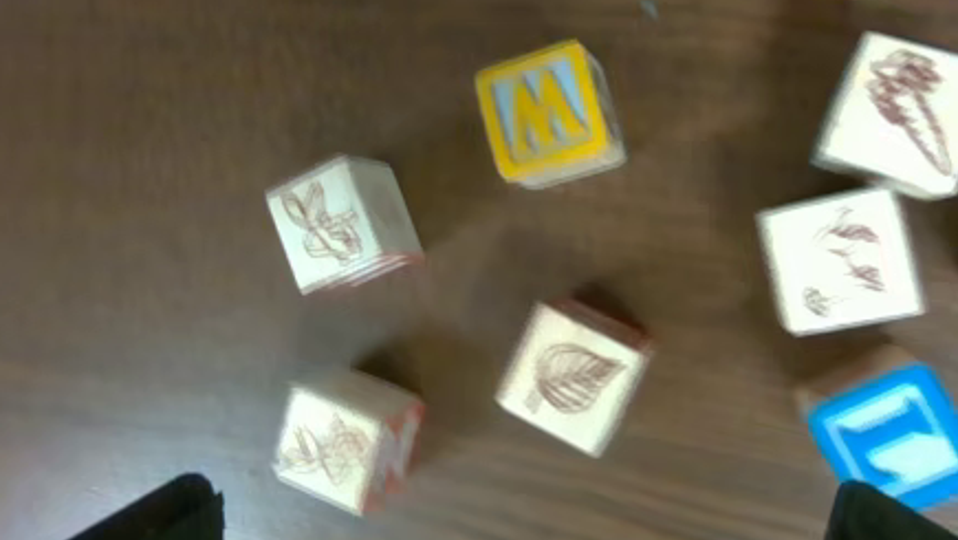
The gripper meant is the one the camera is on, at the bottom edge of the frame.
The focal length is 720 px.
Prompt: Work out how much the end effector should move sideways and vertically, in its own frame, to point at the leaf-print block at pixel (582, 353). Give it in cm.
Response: 1.6 cm right, then 3.1 cm down

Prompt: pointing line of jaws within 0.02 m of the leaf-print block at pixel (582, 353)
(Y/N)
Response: N

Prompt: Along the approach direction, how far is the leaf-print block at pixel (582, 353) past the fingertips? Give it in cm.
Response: 8.8 cm

